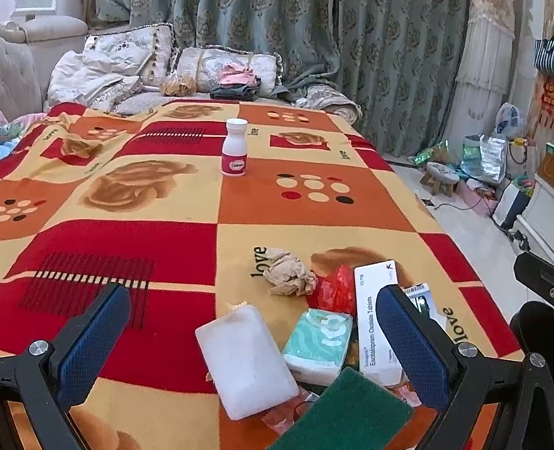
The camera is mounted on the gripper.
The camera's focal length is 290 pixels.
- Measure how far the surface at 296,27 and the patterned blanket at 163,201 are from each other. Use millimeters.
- 1738 mm
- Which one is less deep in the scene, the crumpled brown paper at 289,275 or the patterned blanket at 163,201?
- The crumpled brown paper, it seems.
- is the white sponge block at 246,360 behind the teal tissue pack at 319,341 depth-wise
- No
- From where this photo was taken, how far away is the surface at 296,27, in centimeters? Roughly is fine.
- It's roughly 161 cm from the lens.
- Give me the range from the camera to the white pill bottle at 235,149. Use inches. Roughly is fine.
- The camera is 21 in from the white pill bottle at 235,149.
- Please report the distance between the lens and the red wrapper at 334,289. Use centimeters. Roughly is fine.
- I'd say 30 cm.
